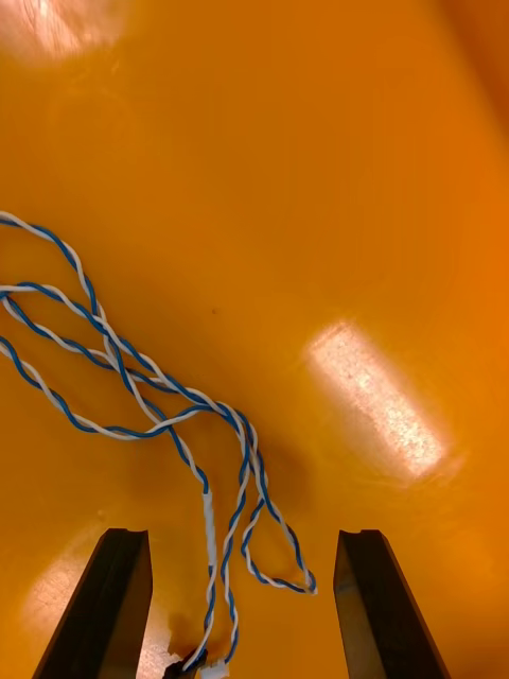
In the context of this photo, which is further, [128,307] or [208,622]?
[208,622]

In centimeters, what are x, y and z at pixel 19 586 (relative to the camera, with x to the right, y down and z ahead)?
(-6.4, 7.0, 11.7)

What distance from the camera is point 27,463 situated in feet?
0.36

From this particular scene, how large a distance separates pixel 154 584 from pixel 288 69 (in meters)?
0.14

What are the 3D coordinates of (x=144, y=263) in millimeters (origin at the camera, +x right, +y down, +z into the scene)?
(-25, -18, 102)

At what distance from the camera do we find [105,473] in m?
0.11

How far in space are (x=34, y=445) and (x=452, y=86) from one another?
139 mm

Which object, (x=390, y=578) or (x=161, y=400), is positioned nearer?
(x=390, y=578)

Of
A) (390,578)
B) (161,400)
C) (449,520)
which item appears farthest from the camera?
(449,520)

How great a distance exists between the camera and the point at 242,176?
0.329ft

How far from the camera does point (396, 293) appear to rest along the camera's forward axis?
112 mm

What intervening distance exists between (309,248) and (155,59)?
55mm

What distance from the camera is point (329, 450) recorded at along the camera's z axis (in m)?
0.12

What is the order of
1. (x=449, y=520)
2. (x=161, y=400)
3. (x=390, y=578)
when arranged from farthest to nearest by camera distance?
(x=449, y=520), (x=161, y=400), (x=390, y=578)

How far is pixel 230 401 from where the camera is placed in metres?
0.11

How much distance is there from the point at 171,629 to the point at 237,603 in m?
0.02

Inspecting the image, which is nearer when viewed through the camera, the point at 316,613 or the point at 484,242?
the point at 484,242

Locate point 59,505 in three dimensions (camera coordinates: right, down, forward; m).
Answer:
(-0.051, 0.045, 0.114)

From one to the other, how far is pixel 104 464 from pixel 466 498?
0.11 meters

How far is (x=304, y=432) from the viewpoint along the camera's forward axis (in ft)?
0.39

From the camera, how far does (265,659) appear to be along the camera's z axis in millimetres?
135

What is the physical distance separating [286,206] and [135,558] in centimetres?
8.9

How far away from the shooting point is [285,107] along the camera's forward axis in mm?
98
